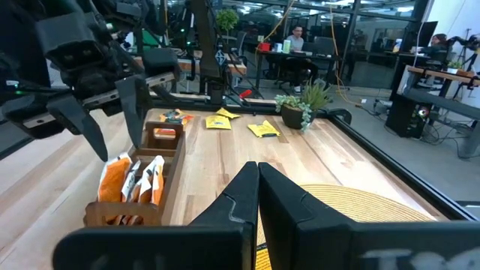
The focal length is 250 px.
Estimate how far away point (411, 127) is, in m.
3.12
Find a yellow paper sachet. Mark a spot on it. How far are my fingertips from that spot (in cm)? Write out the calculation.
Where the fingertips would meet: pixel (262, 176), depth ≈ 10.9 cm
Yellow paper sachet: pixel (217, 122), depth ≈ 65.3 cm
Ahead = object depth - fingertip depth = 65.3 - 10.9 = 54.4 cm
Right of the fingertips ≈ -6.6 cm
Down from the fingertips ≈ -5.0 cm
Distance = sqrt(ahead^2 + right^2 + down^2) = sqrt(54.4^2 + (-6.6)^2 + (-5.0)^2) = 55.0 cm
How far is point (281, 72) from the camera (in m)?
4.45
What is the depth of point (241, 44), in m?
4.20
